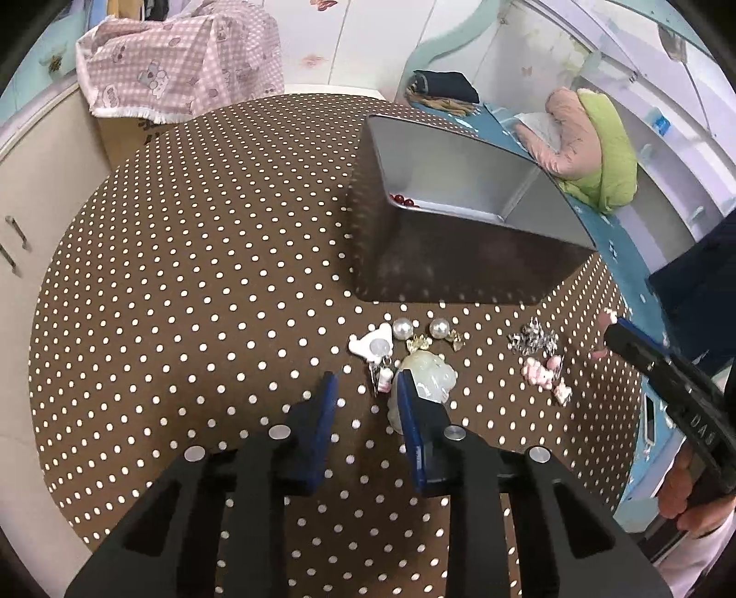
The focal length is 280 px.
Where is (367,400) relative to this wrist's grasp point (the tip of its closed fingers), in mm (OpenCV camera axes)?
(-1, 10, 2)

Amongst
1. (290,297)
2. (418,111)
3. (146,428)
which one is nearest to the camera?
(146,428)

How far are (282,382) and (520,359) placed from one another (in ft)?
0.471

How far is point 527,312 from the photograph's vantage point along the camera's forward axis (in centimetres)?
18.6

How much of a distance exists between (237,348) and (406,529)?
121mm

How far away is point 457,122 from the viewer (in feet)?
3.528

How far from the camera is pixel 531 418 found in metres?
0.145

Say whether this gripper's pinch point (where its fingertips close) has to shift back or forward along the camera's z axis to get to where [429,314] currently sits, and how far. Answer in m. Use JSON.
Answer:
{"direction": "forward", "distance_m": 0.035}

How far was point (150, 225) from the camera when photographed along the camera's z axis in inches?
6.00

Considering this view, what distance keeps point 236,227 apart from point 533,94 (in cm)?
204.2

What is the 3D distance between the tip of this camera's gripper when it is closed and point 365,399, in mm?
10

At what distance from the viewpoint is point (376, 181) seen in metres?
0.117

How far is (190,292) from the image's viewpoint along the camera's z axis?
138 mm

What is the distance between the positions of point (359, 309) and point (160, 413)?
121 millimetres

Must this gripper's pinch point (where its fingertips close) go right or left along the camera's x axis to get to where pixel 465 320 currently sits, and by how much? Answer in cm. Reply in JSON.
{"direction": "right", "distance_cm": 6.0}

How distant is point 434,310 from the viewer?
0.168 meters

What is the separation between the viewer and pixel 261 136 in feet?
0.745

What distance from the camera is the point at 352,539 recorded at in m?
0.097

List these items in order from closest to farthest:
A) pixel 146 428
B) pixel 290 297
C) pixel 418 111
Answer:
1. pixel 146 428
2. pixel 290 297
3. pixel 418 111

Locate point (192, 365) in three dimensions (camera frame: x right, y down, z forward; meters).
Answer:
(-0.088, 0.029, 0.119)

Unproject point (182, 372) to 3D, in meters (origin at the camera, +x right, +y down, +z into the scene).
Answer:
(-0.092, 0.032, 0.116)

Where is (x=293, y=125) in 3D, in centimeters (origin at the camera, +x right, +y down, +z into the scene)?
(-8.1, -19.4, 24.8)

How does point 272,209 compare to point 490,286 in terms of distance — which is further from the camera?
point 272,209

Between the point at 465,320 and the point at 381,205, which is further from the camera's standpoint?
the point at 465,320

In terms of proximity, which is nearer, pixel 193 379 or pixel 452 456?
pixel 452 456

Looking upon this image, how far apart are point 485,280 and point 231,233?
159 millimetres

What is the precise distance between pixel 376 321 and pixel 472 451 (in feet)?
0.316
